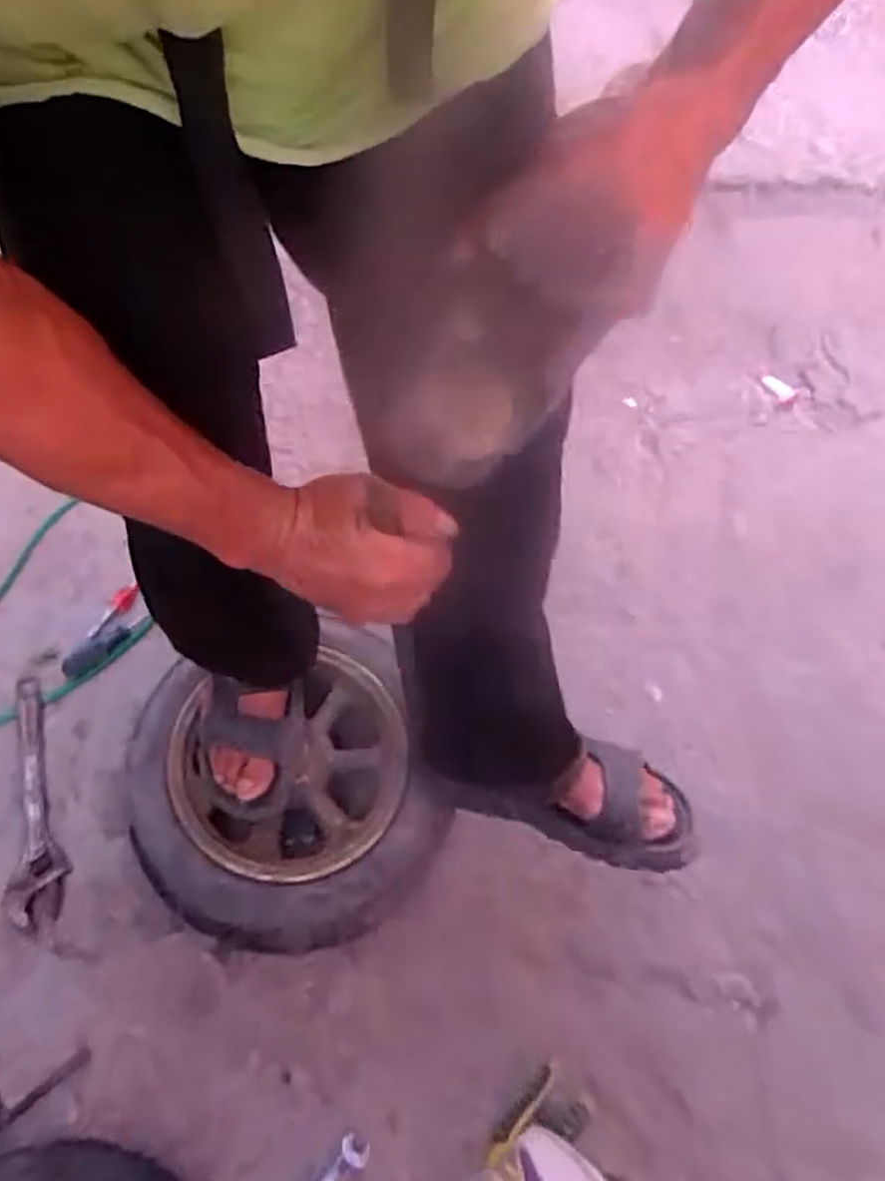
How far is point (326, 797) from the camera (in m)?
0.862
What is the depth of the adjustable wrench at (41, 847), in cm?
95.1
